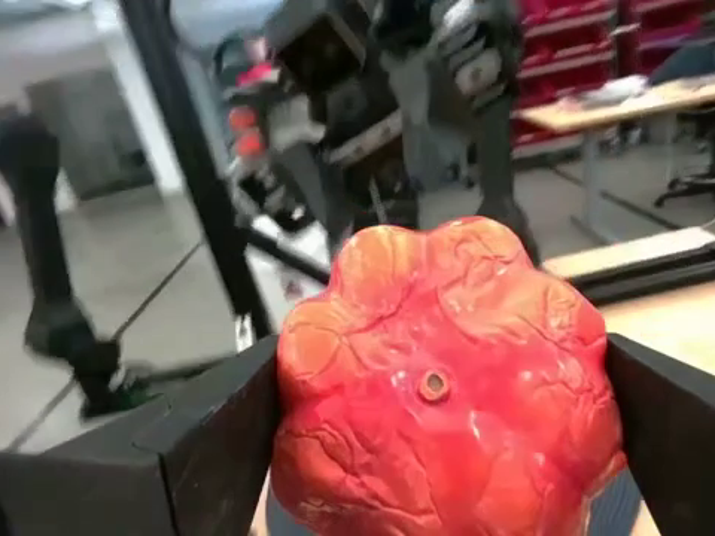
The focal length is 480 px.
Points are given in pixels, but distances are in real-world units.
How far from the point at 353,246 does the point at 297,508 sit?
0.162 feet

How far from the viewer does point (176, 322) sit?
2920 mm

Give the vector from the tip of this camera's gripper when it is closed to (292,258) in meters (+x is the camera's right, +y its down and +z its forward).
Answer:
(-0.100, -0.031, 0.513)

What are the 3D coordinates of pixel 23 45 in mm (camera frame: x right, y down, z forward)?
(-2819, -1884, 4251)

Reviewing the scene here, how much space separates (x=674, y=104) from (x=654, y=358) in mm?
2644

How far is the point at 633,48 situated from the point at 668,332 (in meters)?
3.915

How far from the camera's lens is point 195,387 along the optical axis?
78 millimetres

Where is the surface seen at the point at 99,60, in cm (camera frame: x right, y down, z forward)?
(-228.3, -184.4, 441.2)

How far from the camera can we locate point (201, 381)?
81 mm

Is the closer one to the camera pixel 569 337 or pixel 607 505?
pixel 569 337

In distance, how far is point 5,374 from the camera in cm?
277.7

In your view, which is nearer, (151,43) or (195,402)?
(195,402)

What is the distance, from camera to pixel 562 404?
7.8cm

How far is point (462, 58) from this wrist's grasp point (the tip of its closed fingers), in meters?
0.211

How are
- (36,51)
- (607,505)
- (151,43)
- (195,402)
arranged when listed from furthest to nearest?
(36,51) > (151,43) > (607,505) > (195,402)

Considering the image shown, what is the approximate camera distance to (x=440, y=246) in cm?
9.2

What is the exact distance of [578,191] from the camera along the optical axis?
334.7 centimetres

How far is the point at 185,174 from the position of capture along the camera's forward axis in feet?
1.873

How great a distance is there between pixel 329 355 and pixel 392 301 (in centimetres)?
1.5

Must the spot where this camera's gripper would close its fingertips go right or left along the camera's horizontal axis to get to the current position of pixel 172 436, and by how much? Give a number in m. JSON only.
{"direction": "left", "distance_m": 0.042}

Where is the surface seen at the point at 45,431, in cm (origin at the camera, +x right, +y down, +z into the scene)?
(-134.6, 70.7, 215.9)

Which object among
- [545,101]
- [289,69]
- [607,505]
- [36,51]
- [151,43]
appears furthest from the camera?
[36,51]

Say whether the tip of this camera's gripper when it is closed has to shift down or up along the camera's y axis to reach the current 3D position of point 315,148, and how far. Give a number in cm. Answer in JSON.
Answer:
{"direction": "up", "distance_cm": 9.1}

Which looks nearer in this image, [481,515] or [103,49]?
[481,515]

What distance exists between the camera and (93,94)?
4497mm

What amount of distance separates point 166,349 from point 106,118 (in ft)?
9.717

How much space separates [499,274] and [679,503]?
47mm
